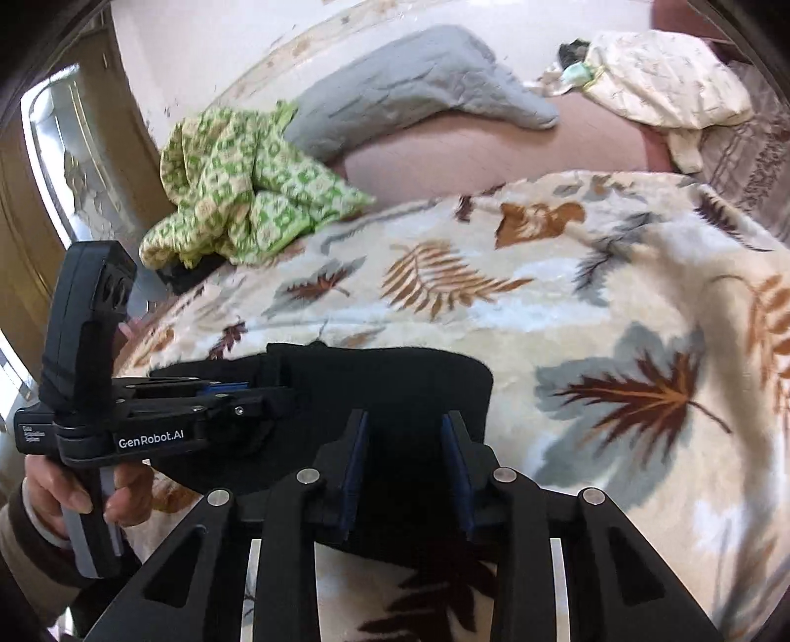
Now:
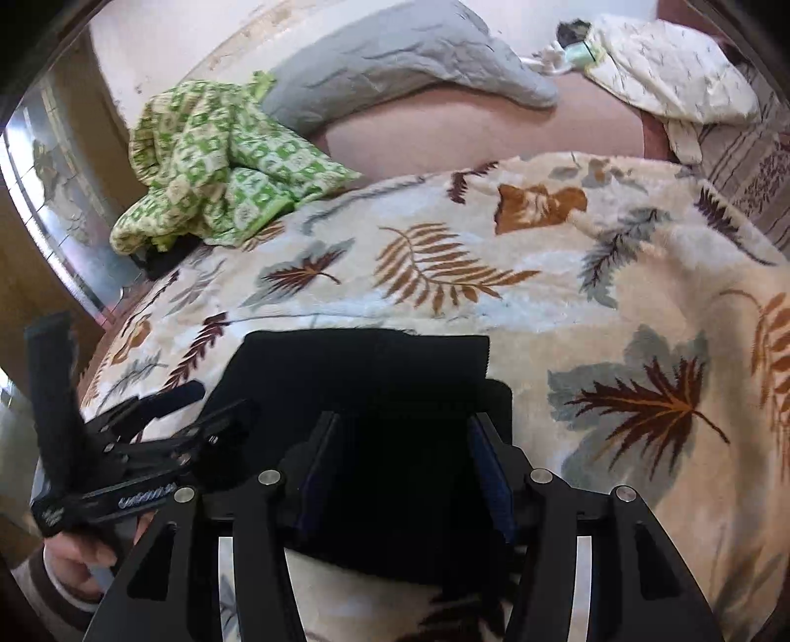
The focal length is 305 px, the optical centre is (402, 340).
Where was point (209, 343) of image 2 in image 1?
[227, 348]
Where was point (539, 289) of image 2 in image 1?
[532, 294]
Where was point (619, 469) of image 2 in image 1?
[606, 459]
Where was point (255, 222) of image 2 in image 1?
[276, 243]
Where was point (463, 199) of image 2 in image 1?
[468, 219]
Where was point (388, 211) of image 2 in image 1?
[399, 232]
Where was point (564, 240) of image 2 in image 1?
[560, 249]
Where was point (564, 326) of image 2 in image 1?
[554, 325]
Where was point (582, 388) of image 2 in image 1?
[569, 381]
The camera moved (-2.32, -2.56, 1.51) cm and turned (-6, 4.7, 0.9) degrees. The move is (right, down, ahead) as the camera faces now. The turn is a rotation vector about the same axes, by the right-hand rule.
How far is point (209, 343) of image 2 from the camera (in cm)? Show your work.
In image 1: (227, 348)
Lens distortion: too large to triangulate
Depth by eye ≈ 31.8 cm
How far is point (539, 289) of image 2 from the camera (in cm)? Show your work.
In image 1: (532, 294)
Lens distortion: too large to triangulate
Depth by eye ≈ 24.0 cm
